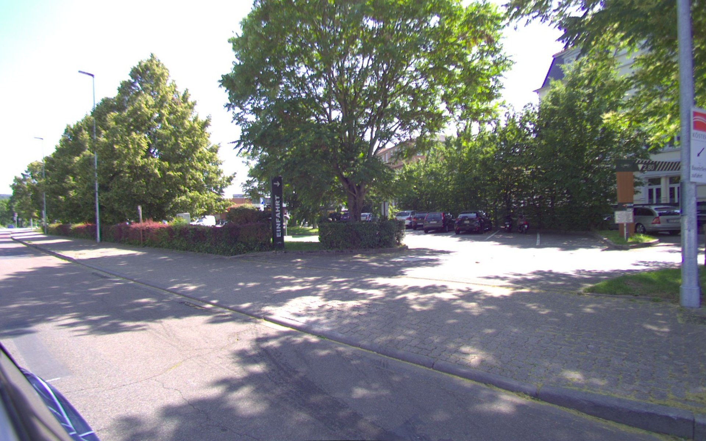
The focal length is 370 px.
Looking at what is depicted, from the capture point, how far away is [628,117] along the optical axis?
10084 millimetres

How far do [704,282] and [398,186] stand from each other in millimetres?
10400

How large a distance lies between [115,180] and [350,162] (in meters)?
17.8

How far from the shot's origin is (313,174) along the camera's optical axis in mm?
12774

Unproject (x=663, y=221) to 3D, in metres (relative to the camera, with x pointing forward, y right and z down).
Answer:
(16.37, 14.12, 0.07)

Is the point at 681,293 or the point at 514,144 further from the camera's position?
the point at 514,144

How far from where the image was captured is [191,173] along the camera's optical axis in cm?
2404

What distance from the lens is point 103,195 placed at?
23.2 meters

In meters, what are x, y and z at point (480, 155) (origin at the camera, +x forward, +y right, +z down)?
(27.15, 9.85, -4.61)

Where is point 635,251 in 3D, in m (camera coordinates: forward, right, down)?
(12.43, 9.75, 1.05)

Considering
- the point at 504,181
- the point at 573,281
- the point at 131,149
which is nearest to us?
the point at 573,281

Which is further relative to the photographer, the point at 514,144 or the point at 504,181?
the point at 504,181

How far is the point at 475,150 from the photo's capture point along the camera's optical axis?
1109 inches

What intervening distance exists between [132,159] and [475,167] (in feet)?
73.1

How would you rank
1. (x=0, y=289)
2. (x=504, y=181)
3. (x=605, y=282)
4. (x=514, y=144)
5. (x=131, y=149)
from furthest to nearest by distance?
(x=504, y=181) > (x=514, y=144) > (x=131, y=149) > (x=0, y=289) > (x=605, y=282)

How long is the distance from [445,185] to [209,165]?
18.3 meters

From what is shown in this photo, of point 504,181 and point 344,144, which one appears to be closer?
point 344,144

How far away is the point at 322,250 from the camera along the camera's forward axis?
44.8ft

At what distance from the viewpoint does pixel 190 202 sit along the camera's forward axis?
21819 mm

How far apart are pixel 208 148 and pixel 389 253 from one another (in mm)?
19389

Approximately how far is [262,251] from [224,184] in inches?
581

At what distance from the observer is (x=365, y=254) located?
13.5 metres

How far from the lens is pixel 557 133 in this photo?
1909 centimetres
